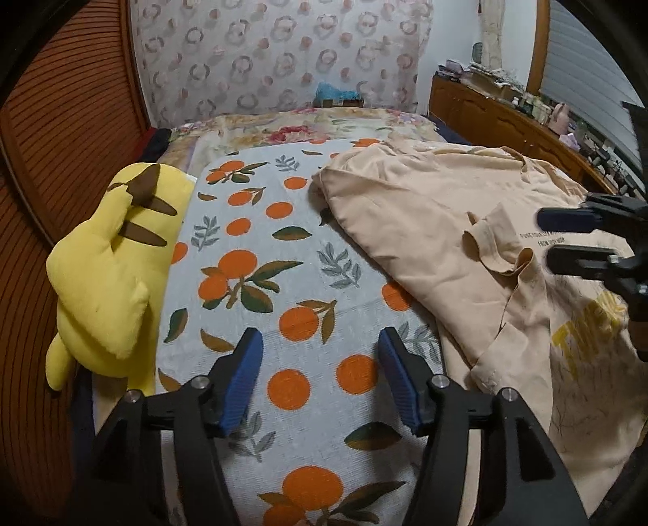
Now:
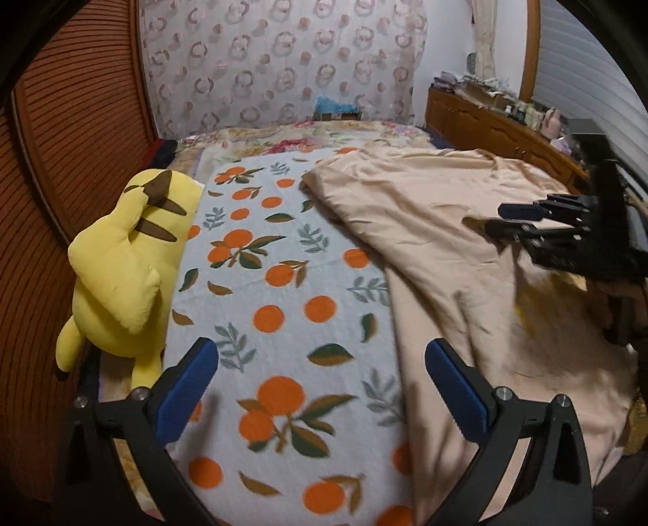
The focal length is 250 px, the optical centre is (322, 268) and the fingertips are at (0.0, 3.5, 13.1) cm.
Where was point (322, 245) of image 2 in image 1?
[352, 277]
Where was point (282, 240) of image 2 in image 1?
[298, 267]
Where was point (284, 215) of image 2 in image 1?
[298, 230]
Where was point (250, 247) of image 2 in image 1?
[255, 278]
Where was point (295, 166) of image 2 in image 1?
[306, 161]
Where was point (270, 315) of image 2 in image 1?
[291, 385]
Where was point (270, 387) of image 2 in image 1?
[298, 479]
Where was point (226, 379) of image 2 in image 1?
[240, 468]
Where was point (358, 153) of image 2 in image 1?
[381, 146]
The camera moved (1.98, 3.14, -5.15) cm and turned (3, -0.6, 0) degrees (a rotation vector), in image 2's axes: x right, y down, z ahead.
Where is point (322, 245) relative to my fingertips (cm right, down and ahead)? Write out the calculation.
Same point in image 1: (352, 277)
Lens distortion: small
Corrected for the turn = (352, 277) rotated by (-3, 0.6, 0) degrees = (355, 290)
Parallax in y = 290 - 245 = 45 px
Pixels from centre = 290 - 268 = 22 px
Depth = (focal length · move down - pixels from centre · move ahead) / parallax = (250 · 3.14 - 22 · (-5.15)) / 45 = (785 - (-113.3)) / 45 = 898.3 / 45 = 20.0 cm
Right of the camera = (x - centre x) · depth / focal length = (322 - 322) · 20.0 / 250 = 0.0 cm
Down from the camera = (y - centre y) · depth / focal length = (245 - 268) · 20.0 / 250 = -1.8 cm
Offset = (right, down, depth) - fingertips = (0.0, -1.8, 20.0) - (0.0, 3.5, 13.1) = (0.0, -5.3, 6.9) cm
If I closed now, would that point be between the fingertips? no
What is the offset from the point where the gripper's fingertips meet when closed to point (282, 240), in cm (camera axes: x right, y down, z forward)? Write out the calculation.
Same point in image 1: (298, 267)
Lens distortion: small
Corrected for the turn = (298, 267) rotated by (-3, 0.6, 0) degrees = (301, 280)
Parallax in y = 280 - 240 = 40 px
Pixels from centre = 280 - 268 = 12 px
Depth = (focal length · move down - pixels from centre · move ahead) / parallax = (250 · 3.14 - 12 · (-5.15)) / 40 = (785 - (-61.8)) / 40 = 846.8 / 40 = 21.2 cm
Right of the camera = (x - centre x) · depth / focal length = (282 - 322) · 21.2 / 250 = -3.4 cm
Down from the camera = (y - centre y) · depth / focal length = (240 - 268) · 21.2 / 250 = -2.4 cm
Offset = (right, down, depth) - fingertips = (-3.4, -2.4, 21.2) - (0.0, 3.5, 13.1) = (-3.4, -5.9, 8.1) cm
If I closed now, would that point be between the fingertips? no
